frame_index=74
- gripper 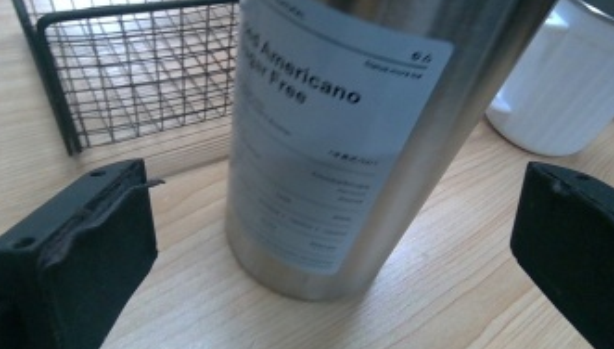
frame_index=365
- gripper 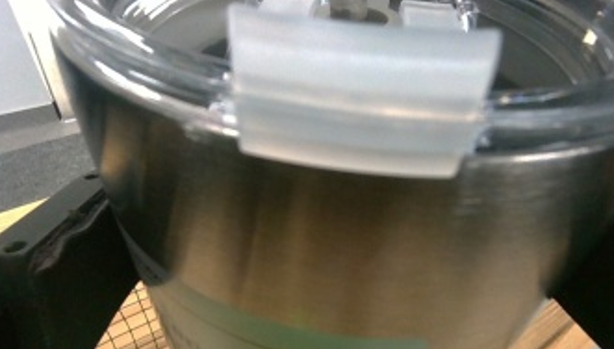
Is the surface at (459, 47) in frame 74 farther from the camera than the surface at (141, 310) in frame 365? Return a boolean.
False
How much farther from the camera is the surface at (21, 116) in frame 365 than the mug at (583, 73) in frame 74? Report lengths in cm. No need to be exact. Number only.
129
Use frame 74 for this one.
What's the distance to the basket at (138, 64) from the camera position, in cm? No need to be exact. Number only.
28
